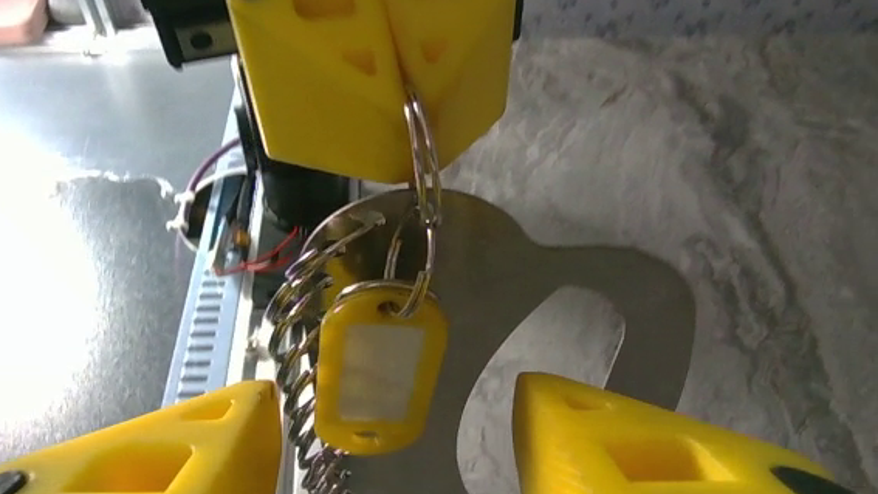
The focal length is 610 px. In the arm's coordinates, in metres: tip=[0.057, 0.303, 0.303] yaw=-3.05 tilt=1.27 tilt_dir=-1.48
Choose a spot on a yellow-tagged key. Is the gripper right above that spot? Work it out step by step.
Yellow-tagged key: at (380, 355)
Spot straight below the gripper: (397, 419)
Error right in the picture: about -0.002 m
Error up in the picture: about 0.006 m
Picture right, in the arm's axes = (cos(yaw), sin(yaw)) = (cos(-3.05), sin(-3.05)) = (-0.996, -0.091)
Picture up, in the arm's axes = (-sin(yaw), cos(yaw)) = (0.091, -0.996)
Move = error right * picture right + error up * picture up = -0.002 * (-0.996, -0.091) + 0.006 * (0.091, -0.996) = (0.003, -0.006) m
Target = tip + move = (0.057, 0.303) + (0.003, -0.006) = (0.060, 0.297) m
Length of the move = sqrt(0.003^2 + (-0.006)^2) = 0.007 m
Lined up (within 0.02 m)? 0.007 < 0.02, so yes
